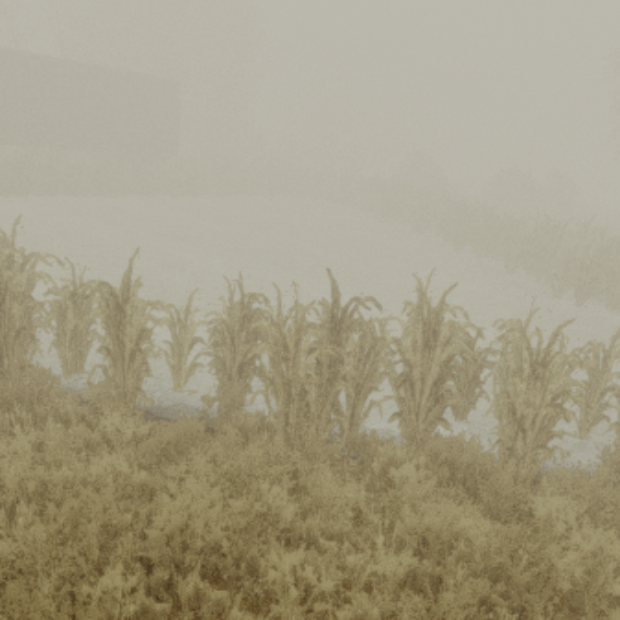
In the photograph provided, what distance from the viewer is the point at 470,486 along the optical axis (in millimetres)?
5701

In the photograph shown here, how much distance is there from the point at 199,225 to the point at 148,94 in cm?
1130

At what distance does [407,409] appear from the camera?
22.8 feet

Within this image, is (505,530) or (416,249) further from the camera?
(416,249)

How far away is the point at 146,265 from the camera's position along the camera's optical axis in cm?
1778

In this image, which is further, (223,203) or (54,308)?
(223,203)

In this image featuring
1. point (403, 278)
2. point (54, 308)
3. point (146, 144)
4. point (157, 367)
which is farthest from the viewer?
point (146, 144)

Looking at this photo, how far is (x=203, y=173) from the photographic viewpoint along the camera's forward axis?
32604 mm

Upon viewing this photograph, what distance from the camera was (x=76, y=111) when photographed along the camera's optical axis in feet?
98.8

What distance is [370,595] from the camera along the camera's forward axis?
4.46 meters

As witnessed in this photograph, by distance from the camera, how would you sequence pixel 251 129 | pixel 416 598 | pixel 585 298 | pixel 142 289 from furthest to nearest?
pixel 251 129 > pixel 585 298 > pixel 142 289 > pixel 416 598

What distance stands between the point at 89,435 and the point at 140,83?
3035 centimetres

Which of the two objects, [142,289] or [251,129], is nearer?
[142,289]

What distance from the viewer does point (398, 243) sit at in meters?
25.4

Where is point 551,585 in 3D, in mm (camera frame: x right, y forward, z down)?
(1929, 4459, 2206)

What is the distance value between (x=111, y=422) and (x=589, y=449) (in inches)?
243

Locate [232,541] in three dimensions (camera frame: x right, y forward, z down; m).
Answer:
(-0.62, 4.44, 1.85)

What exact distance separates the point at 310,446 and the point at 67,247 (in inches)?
604

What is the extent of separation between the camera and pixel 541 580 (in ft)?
14.8

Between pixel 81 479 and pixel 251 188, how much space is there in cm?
3280

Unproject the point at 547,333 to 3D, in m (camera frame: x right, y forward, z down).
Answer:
(5.50, 13.98, 0.64)
